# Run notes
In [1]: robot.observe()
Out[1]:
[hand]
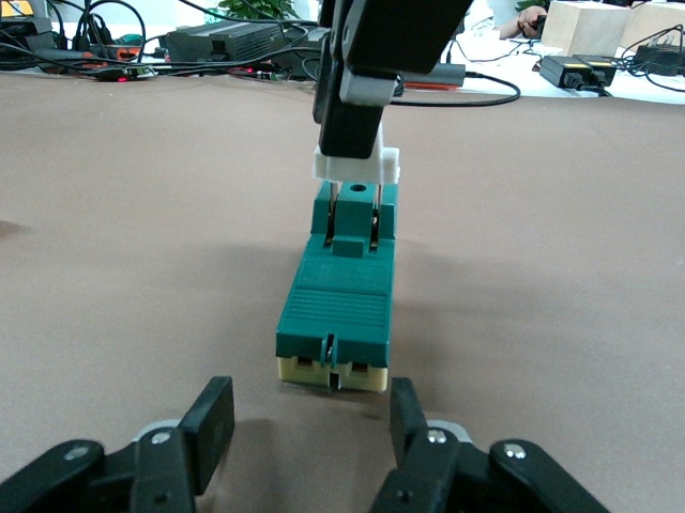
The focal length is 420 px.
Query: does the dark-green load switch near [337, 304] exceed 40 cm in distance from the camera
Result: no
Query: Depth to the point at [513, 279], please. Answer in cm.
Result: roughly 22.9 cm
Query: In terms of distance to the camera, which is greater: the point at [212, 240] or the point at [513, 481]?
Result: the point at [212, 240]
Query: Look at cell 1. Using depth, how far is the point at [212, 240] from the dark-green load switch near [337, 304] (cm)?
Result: roughly 12.8 cm
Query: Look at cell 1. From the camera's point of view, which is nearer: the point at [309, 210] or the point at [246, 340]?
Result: the point at [246, 340]
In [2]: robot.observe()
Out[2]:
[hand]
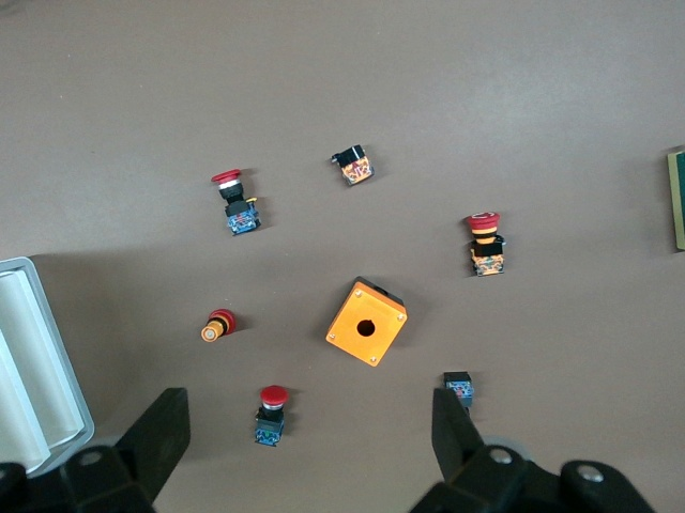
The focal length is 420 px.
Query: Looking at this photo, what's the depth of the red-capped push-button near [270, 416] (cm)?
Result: roughly 57.4 cm
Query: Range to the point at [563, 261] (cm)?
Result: roughly 52.7 cm
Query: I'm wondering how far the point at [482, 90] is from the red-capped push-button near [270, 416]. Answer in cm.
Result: roughly 50.4 cm
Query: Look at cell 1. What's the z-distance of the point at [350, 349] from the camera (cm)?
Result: roughly 15.3 cm
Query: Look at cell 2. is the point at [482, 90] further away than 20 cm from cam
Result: yes
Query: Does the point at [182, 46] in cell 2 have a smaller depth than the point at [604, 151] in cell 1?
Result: no
